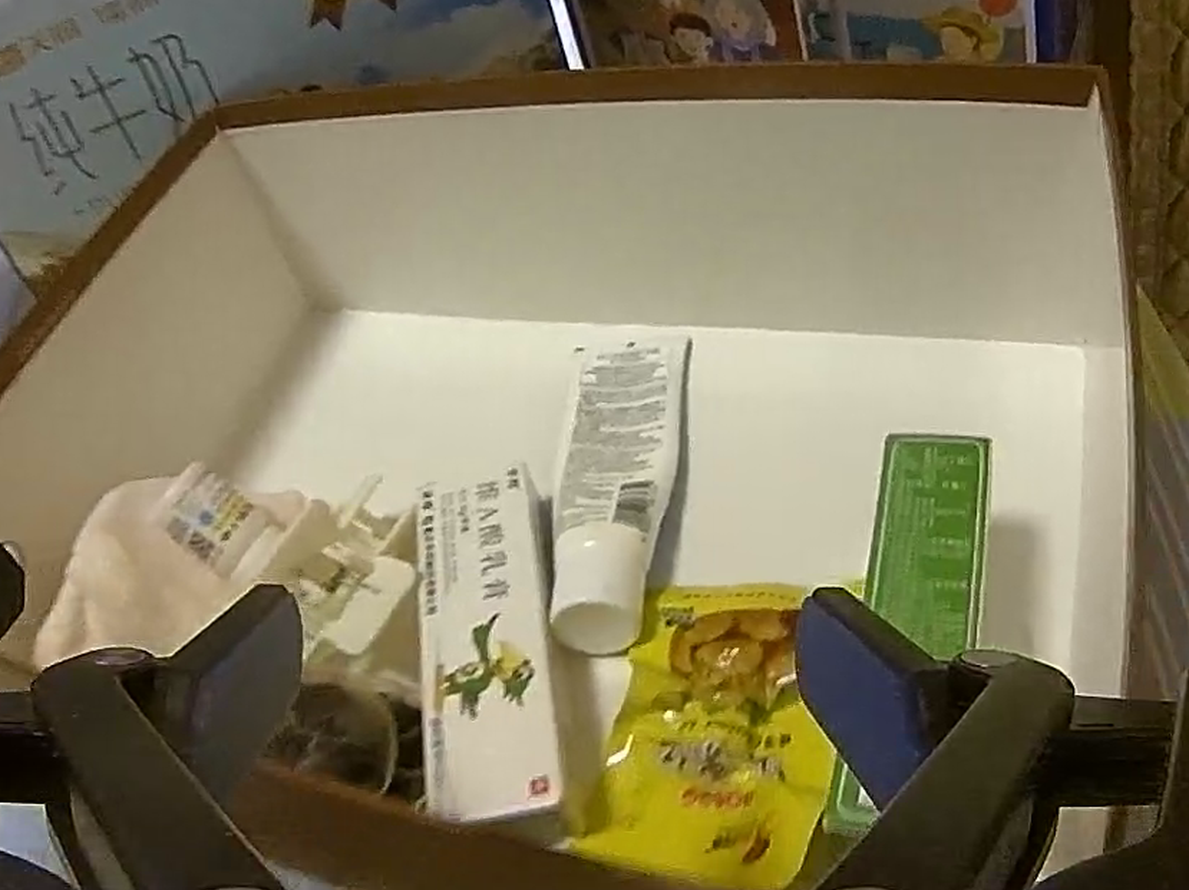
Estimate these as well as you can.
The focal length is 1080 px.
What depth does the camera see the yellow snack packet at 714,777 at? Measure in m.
approximately 0.271 m
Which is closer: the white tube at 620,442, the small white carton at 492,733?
the small white carton
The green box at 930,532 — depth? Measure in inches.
approximately 10.3 in
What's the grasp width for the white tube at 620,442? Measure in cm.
approximately 3.9 cm
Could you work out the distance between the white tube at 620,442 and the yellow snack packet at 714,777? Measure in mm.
approximately 135 mm
